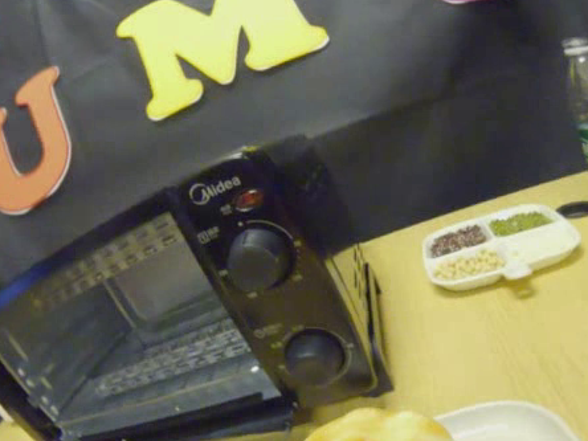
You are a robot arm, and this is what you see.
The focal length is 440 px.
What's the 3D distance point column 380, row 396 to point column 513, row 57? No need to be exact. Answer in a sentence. As the crow flies, point column 380, row 396 to point column 513, row 57 is 67 centimeters.
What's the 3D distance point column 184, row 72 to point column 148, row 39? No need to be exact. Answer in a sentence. As the crow flies, point column 184, row 72 to point column 148, row 39 is 12 centimeters.
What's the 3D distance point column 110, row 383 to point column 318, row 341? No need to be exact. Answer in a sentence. As the crow flies, point column 110, row 383 to point column 318, row 341 is 25 centimeters.
